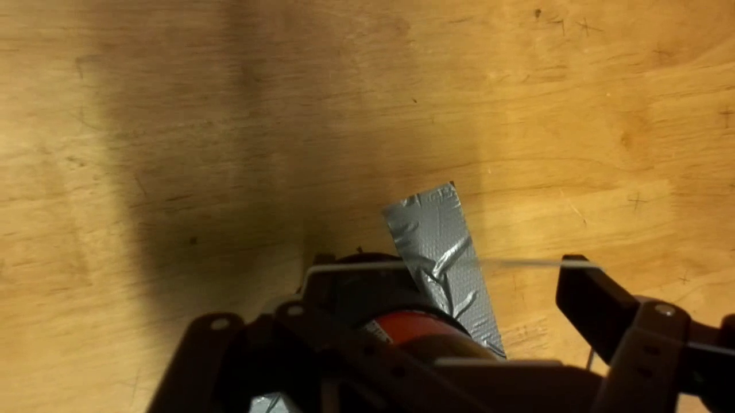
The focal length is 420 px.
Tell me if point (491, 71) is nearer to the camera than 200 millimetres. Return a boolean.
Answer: false
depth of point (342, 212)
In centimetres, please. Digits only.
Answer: 25.0
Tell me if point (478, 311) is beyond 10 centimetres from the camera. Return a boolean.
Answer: true
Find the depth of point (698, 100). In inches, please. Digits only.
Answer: 11.8
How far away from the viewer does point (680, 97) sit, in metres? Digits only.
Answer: 0.297
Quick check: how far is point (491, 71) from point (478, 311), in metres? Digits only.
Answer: 0.153
